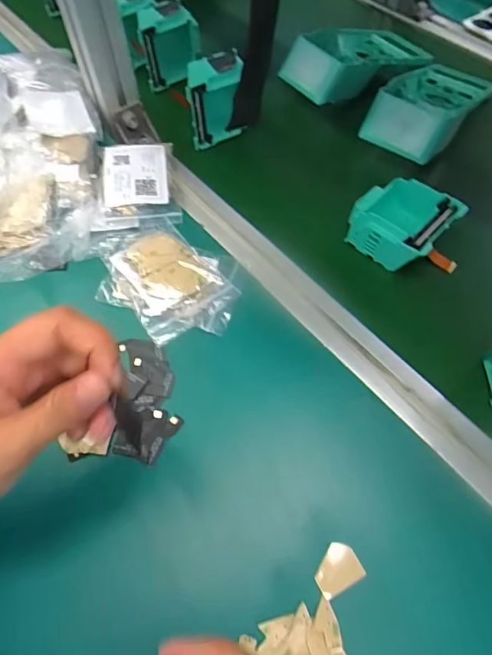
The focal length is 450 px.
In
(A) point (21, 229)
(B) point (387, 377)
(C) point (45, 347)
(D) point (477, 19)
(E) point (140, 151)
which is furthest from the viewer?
(D) point (477, 19)

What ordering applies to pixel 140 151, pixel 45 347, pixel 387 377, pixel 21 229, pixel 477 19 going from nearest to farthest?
pixel 45 347
pixel 387 377
pixel 21 229
pixel 140 151
pixel 477 19

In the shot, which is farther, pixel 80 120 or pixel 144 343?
pixel 80 120

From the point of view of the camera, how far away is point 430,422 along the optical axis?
324mm

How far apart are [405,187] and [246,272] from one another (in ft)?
0.54

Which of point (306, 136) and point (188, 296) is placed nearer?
point (188, 296)

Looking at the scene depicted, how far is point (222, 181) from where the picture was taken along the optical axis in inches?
19.54

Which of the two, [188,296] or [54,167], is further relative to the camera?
[54,167]

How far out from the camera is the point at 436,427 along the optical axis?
323mm

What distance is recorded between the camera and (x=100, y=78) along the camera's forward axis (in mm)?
445

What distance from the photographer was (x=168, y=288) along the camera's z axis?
0.36 metres

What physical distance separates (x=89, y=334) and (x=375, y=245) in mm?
272

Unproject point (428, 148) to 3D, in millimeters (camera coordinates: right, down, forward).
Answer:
(185, -182, 453)

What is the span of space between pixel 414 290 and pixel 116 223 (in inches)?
11.13

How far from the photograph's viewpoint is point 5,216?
410 mm

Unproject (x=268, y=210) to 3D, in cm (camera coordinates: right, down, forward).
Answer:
(2.4, -12.3, 47.0)

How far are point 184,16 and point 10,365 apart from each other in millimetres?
476

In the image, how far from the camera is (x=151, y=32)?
1.620ft

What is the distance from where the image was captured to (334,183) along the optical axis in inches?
18.29

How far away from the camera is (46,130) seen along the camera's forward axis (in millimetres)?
443

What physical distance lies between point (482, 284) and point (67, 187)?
39.6 cm

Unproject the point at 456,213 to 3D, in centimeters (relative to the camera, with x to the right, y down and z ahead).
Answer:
(18.2, -9.9, 38.7)

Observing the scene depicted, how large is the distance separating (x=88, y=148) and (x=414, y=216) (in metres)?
0.33
